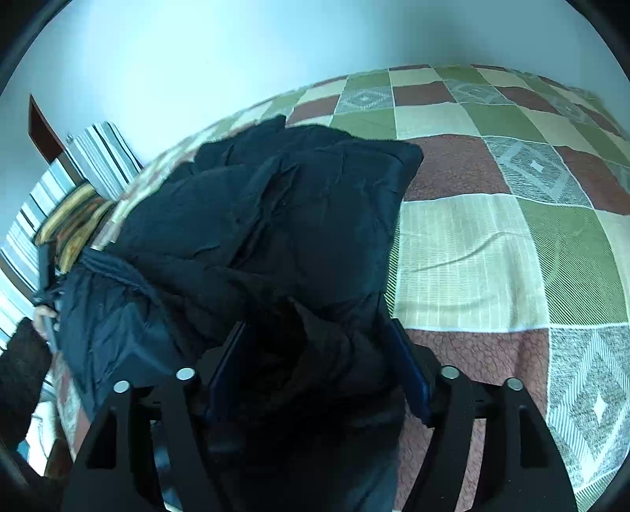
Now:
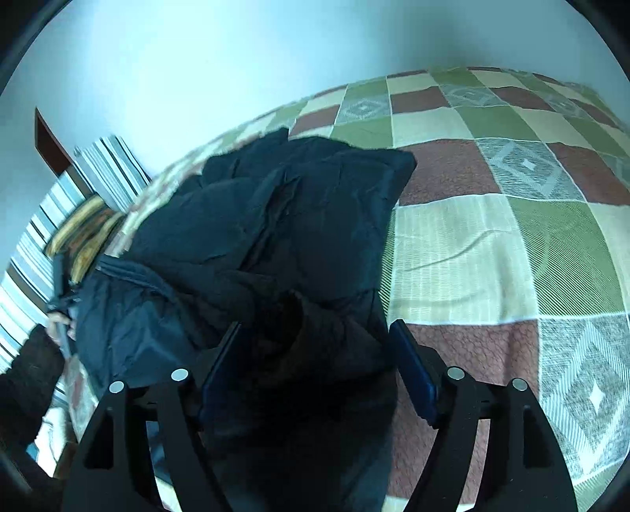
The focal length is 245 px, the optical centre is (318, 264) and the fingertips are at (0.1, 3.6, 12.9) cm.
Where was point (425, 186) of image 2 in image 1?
[431, 182]
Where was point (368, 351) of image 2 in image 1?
[374, 363]
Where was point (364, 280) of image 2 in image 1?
[368, 281]
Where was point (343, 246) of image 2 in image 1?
[346, 243]
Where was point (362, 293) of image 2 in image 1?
[366, 296]
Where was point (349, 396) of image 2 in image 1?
[353, 410]
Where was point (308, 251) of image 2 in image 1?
[307, 247]
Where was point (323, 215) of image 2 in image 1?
[324, 207]
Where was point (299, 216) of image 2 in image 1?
[298, 209]
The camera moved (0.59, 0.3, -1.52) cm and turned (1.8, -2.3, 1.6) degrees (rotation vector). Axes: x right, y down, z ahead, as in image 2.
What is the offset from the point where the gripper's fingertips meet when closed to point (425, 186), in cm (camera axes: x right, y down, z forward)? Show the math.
Same point in image 1: (431, 182)
Lens distortion: too large to triangulate
Estimated depth ≈ 19.5 cm
Right of the camera ≈ 9.5 cm
Down from the camera ≈ -6.9 cm
Offset = (right, down, depth) - fingertips = (9.5, -6.9, 19.5) - (0.1, 3.6, 12.9) = (9.4, -10.5, 6.6) cm
Would closing now pinch that exact spot? no
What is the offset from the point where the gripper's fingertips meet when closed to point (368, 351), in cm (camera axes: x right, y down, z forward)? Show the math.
Same point in image 1: (374, 363)
Lens distortion: small
Without the rotation = (374, 363) rotated by (-1.8, 2.3, -1.6) degrees = (388, 371)
Disparity in x = 388 - 368 = 20 px
Pixels from centre = 388 - 318 = 70 px
Depth = (focal length * move right - pixels from centre * move ahead) / disparity = (245 * 0.59 - 70 * (-1.52)) / 20 = (144.55 - (-106.4)) / 20 = 250.95 / 20 = 12.5 cm
Right of the camera ≈ 2.7 cm
Down from the camera ≈ 4.7 cm
Offset = (right, down, depth) - fingertips = (2.7, 4.7, 12.5) - (0.1, 3.6, 12.9) = (2.6, 1.1, -0.4) cm
Would closing now pinch that exact spot? maybe
